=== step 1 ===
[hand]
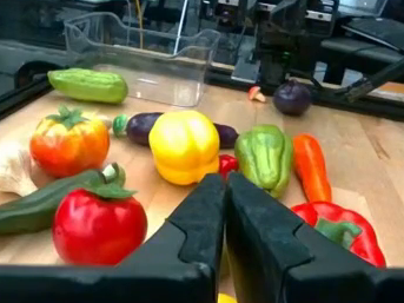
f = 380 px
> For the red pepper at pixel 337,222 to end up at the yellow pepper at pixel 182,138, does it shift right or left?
left
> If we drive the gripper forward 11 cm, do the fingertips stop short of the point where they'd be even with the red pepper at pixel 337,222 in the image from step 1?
Yep
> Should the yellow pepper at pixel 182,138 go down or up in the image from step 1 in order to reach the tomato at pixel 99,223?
down
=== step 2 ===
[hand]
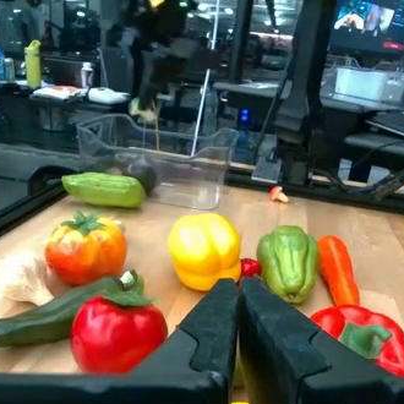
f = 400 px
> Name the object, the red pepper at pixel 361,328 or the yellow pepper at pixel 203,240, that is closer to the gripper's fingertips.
red pepper
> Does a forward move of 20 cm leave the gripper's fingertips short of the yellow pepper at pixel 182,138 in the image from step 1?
Yep
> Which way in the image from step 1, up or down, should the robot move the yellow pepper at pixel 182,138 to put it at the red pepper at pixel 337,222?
down
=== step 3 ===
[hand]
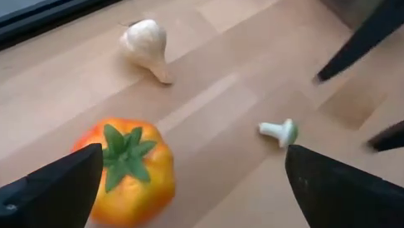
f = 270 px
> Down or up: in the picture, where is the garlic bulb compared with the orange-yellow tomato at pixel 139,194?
up
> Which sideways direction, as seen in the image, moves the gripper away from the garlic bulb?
right
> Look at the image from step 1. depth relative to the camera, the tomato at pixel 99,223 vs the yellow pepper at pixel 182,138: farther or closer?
closer
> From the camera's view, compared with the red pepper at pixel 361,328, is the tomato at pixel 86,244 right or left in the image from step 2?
left
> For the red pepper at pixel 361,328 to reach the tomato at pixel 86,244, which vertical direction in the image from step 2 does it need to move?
up
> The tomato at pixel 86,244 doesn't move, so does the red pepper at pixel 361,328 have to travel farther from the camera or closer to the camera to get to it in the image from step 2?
farther
